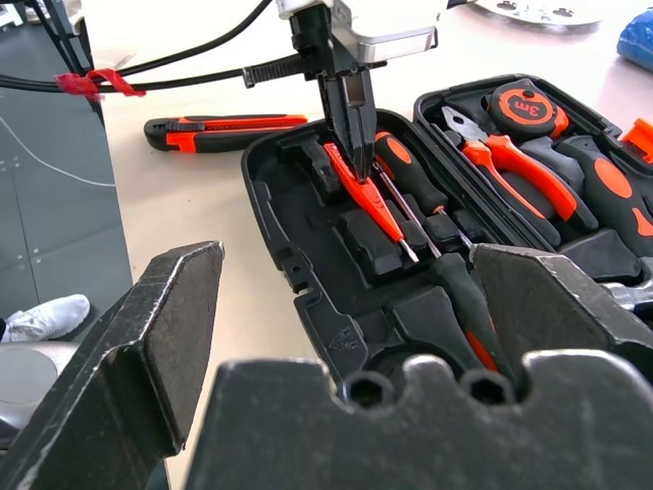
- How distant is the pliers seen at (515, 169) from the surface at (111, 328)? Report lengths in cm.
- 30.0 cm
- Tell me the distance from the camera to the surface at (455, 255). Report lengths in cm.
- 24.4 cm
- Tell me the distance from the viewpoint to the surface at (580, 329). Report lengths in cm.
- 6.4 cm
